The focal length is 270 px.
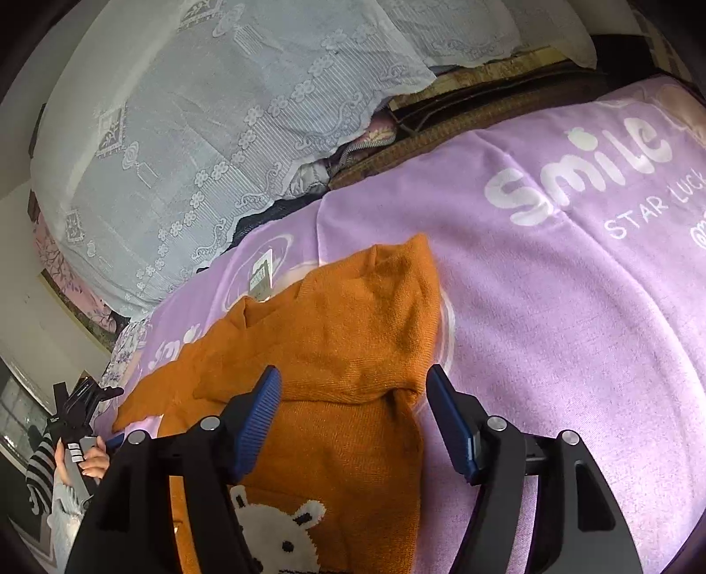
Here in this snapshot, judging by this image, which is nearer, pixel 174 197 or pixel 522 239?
pixel 522 239

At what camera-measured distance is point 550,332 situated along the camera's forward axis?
11.0cm

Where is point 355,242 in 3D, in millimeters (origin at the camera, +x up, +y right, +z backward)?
(60, 1, -278)

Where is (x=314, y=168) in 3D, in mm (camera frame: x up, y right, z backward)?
(281, -86, -529)

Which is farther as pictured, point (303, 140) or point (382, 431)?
point (303, 140)

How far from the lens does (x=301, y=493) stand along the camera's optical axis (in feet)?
0.381

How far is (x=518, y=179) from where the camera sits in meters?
0.186

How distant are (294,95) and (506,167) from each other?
0.427 meters

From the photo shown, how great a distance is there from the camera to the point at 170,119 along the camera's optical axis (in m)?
0.443

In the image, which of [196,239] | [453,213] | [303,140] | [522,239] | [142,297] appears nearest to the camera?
[522,239]

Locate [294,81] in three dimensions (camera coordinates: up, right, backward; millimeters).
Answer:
(419, -116, -386)

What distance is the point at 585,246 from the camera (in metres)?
0.122

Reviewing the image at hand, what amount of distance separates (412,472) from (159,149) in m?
0.807

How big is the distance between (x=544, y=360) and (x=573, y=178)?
164mm

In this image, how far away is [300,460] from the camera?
133 mm

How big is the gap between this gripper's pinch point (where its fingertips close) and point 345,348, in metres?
0.050

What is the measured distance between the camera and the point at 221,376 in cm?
25.2

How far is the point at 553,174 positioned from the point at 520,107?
0.361m

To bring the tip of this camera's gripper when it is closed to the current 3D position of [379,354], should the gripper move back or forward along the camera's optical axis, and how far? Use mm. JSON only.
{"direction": "forward", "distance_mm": 32}

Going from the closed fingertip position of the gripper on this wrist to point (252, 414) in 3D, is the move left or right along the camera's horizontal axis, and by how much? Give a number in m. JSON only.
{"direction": "left", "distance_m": 0.037}

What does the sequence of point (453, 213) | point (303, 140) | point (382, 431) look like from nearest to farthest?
point (382, 431) → point (453, 213) → point (303, 140)

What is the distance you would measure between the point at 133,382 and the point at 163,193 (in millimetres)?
493

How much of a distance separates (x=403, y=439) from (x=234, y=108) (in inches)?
25.22

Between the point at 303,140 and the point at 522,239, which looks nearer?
the point at 522,239

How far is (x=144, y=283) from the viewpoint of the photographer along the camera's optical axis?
756 millimetres

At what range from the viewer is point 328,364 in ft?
0.576

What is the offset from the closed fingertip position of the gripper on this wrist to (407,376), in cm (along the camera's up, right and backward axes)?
(-0.3, 2.6, -0.5)
